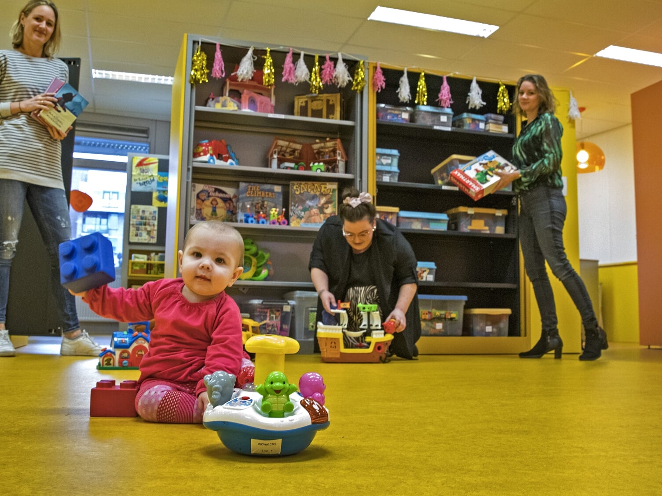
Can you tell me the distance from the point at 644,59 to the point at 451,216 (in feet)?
11.5

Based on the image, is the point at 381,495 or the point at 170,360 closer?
the point at 381,495

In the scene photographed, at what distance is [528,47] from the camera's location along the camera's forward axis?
243 inches

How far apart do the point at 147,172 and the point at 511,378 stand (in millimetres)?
4828

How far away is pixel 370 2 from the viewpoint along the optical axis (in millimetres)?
5291

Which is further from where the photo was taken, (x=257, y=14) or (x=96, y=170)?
(x=96, y=170)

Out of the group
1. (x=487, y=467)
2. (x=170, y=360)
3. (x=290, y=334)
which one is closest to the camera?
(x=487, y=467)

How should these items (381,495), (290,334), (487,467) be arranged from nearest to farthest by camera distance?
(381,495), (487,467), (290,334)

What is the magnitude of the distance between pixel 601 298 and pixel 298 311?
5.33m

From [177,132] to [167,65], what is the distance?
3131 mm

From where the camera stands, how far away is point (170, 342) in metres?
1.39

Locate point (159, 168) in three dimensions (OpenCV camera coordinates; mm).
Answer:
(-1785, -826, 6397)

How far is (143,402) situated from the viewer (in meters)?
1.28

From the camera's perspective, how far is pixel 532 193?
3705 millimetres

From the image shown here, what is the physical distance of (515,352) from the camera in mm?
4361

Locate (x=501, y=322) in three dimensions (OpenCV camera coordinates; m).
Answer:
(1.18, 0.52, 4.41)

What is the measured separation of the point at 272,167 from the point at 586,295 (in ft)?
6.78

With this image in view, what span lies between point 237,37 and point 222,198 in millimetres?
2547

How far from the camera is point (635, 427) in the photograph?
1.31m

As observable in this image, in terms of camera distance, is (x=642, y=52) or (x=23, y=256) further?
(x=642, y=52)

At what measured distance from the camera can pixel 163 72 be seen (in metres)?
6.94

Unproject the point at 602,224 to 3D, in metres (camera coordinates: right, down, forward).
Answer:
(3.69, -0.32, 8.67)

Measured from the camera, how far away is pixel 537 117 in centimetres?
372
